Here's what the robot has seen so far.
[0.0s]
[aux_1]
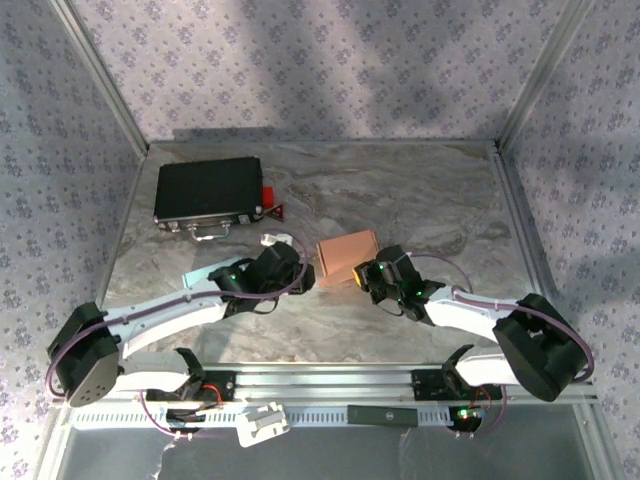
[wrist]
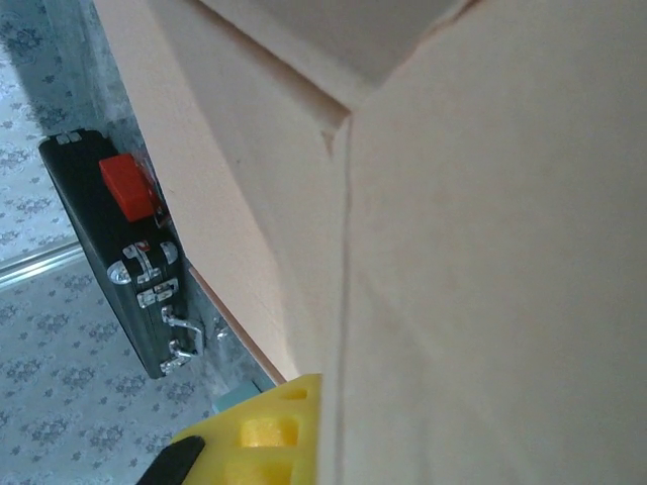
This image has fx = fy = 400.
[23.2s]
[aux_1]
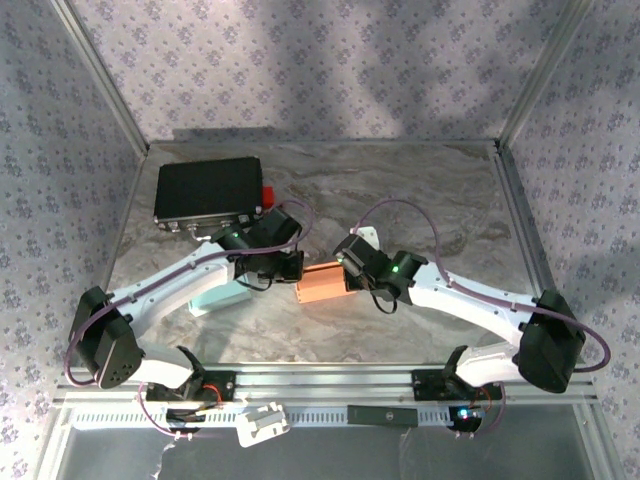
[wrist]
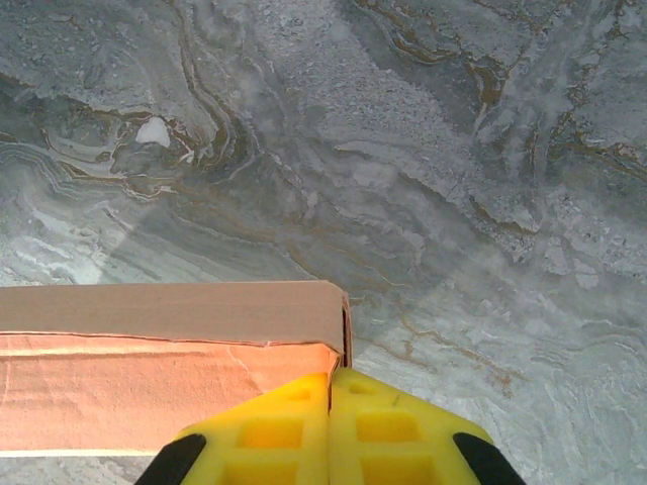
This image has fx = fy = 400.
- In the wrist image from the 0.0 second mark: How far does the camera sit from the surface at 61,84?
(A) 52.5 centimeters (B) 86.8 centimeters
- (A)
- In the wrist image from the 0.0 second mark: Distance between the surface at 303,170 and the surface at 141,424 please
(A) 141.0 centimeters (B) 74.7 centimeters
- (B)
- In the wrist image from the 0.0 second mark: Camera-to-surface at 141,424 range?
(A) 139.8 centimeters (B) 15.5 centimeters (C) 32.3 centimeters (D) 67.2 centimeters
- (D)
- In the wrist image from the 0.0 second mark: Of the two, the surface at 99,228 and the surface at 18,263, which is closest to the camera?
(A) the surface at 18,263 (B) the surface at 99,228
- (B)
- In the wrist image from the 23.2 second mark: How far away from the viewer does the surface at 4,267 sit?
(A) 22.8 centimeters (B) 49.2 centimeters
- (A)
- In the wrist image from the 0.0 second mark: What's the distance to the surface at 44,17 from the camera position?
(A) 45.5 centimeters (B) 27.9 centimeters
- (A)
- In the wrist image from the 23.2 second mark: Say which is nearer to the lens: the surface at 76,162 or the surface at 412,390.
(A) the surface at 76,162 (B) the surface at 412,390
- (B)
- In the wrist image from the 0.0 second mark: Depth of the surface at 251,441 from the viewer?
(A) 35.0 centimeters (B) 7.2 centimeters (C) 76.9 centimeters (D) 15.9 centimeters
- (B)
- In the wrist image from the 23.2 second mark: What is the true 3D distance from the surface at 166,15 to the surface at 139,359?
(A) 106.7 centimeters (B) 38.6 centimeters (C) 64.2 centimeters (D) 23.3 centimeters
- (D)
